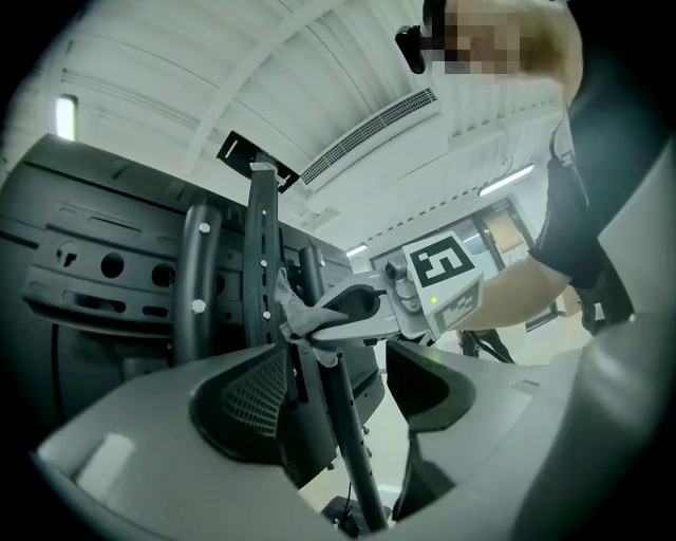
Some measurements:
From the camera's point of view, is the cloth at [296, 313] more than 10in away?

No.

From the camera's point of view, is the surface at [243, 219] more than 6.3in away?

Yes.

From the camera's point of view, is the surface at [432, 252] more than 4.3in away?

Yes.

